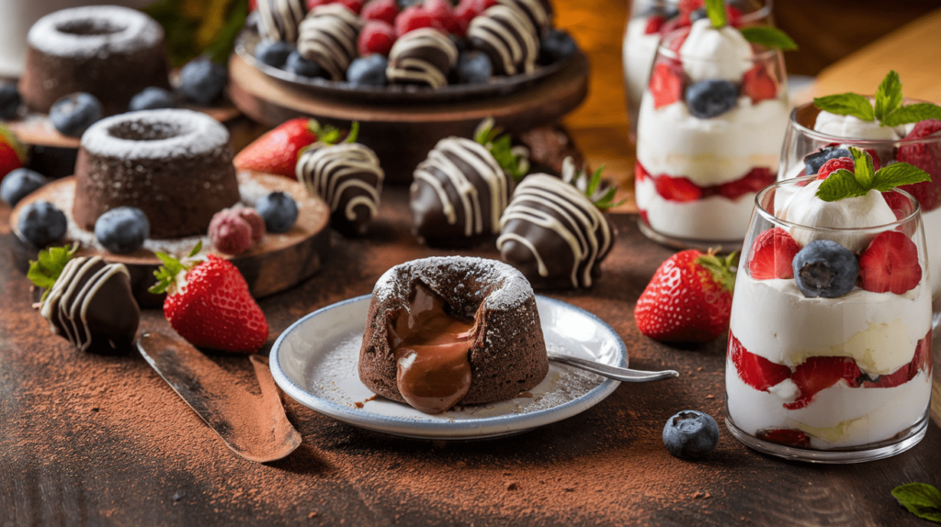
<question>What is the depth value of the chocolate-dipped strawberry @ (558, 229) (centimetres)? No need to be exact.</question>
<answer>74cm</answer>
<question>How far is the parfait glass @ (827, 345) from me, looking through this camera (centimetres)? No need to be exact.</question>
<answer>56cm</answer>
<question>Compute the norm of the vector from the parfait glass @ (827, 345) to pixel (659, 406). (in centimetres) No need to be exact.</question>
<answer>10cm</answer>
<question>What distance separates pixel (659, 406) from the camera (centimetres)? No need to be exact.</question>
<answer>64cm</answer>
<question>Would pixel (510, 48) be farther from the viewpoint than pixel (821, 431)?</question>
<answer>yes</answer>
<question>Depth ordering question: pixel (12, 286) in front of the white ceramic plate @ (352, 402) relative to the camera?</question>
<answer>no</answer>
